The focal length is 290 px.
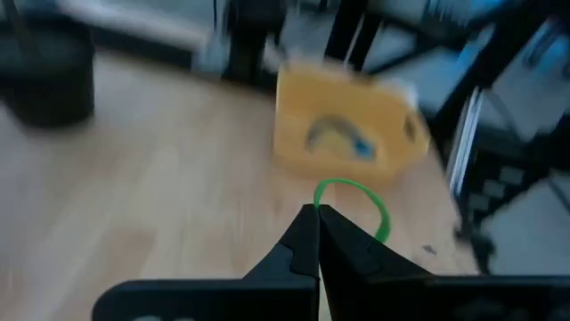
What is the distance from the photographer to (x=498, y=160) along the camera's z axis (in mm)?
523

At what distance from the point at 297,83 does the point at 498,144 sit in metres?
0.393

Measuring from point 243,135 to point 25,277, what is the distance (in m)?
0.271

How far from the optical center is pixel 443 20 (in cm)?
78.4

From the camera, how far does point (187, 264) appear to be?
277mm

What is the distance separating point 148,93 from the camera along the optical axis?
43.0 centimetres

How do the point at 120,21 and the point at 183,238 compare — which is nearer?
the point at 183,238

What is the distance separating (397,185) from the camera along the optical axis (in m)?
0.422

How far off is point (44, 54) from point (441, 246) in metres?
0.505

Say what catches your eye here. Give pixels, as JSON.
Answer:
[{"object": "green band", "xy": [356, 201]}]

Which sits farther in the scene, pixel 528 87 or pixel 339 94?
pixel 528 87

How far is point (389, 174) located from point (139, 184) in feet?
1.020

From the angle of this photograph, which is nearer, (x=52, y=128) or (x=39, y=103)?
(x=39, y=103)

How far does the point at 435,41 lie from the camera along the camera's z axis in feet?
1.331

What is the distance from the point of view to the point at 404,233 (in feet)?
1.193

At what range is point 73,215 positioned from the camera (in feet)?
0.928

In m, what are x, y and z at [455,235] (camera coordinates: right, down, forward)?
(0.223, 0.096, 0.379)

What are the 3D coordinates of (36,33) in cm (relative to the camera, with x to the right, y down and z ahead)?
(-28.3, -14.7, 32.4)
